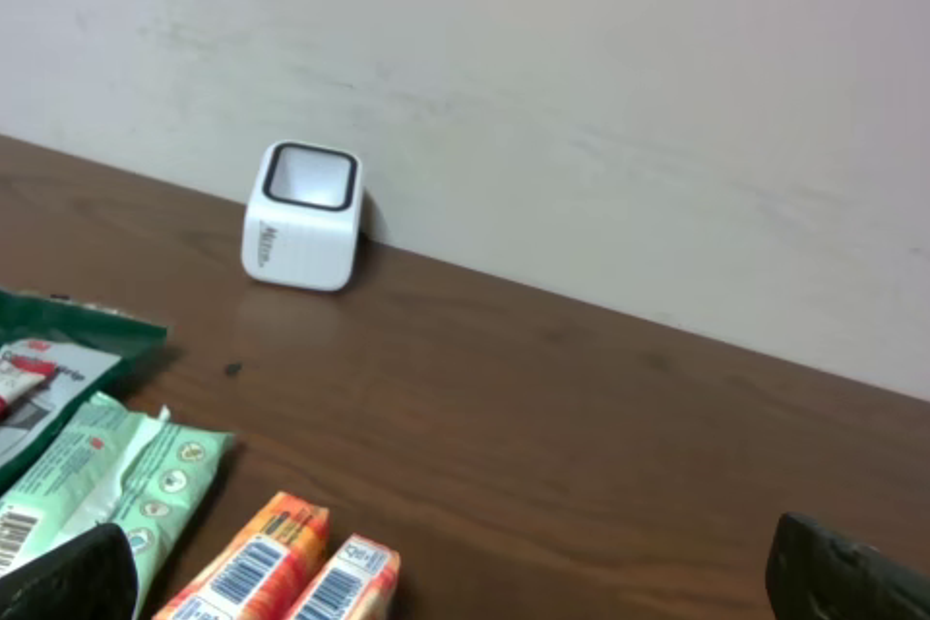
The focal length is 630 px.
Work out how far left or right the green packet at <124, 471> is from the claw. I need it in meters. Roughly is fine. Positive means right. -0.14
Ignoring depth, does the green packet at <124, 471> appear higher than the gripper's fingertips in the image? yes
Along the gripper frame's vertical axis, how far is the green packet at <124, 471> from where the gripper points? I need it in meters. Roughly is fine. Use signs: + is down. 0.10
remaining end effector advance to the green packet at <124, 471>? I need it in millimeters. 162
